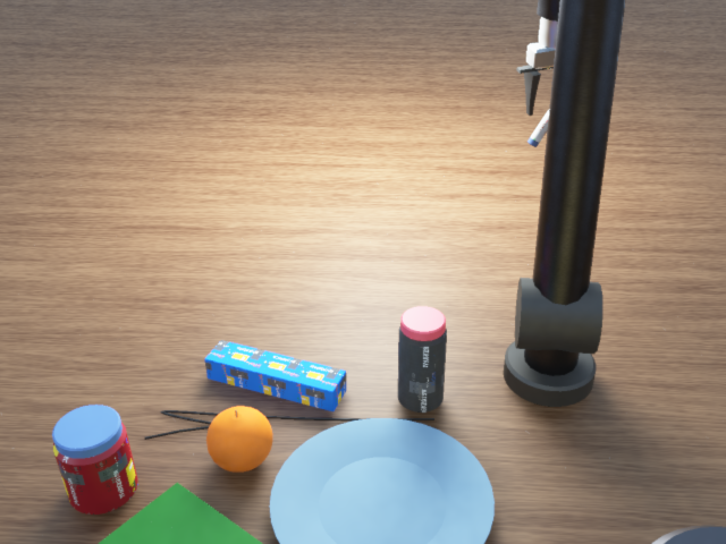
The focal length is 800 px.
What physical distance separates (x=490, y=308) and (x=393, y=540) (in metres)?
0.46

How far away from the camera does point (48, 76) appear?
2.12m

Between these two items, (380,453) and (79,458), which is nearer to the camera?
(79,458)

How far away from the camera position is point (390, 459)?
96.7cm

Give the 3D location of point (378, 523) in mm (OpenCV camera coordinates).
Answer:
(17, 279, 889)

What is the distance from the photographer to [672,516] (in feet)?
2.93

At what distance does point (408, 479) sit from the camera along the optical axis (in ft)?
3.08

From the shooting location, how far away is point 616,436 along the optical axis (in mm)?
998

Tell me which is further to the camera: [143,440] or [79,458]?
[143,440]

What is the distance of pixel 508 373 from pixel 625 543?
0.27 metres

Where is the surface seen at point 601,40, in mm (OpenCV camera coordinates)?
(264, -257, 877)

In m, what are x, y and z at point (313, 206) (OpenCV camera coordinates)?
(-0.093, -0.123, 1.510)

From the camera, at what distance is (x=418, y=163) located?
1661 millimetres

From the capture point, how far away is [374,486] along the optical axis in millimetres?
932

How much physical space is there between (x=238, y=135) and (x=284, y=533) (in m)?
1.11

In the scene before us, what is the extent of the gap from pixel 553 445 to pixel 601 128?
39.1cm

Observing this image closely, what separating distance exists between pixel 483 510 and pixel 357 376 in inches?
11.22

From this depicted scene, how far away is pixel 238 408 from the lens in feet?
3.12

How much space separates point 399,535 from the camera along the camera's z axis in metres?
0.87

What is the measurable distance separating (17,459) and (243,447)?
291mm
